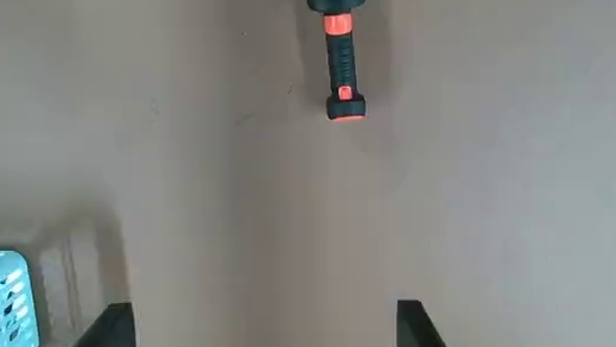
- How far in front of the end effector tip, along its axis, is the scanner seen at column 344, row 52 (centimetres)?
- Approx. 40.2cm
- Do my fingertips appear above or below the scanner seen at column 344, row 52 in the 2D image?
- Below
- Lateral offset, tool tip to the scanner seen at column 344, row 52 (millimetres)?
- Right by 66mm
